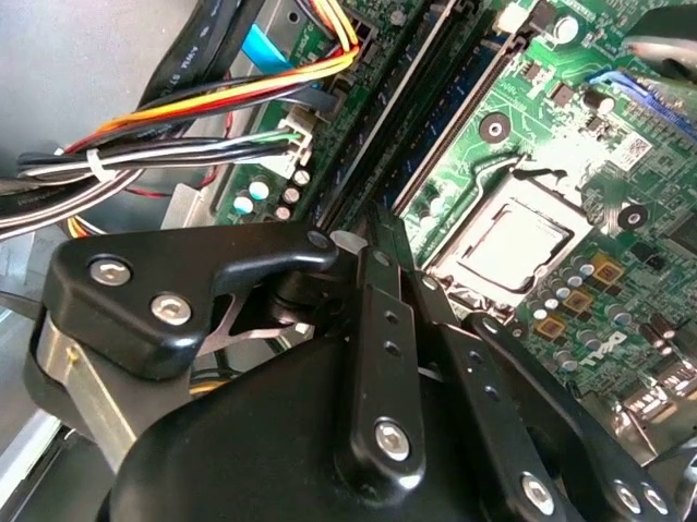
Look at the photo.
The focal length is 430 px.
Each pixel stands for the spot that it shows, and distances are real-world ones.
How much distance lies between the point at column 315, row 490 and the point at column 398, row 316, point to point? roughly 1.8 in
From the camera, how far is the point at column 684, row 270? roughly 7.7 in
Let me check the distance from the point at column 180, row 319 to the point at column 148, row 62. roughly 5.6 in
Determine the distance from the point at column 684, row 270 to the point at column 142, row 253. roughly 8.8 in
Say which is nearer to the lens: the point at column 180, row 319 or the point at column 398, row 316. the point at column 180, row 319
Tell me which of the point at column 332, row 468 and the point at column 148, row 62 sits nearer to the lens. the point at column 332, row 468
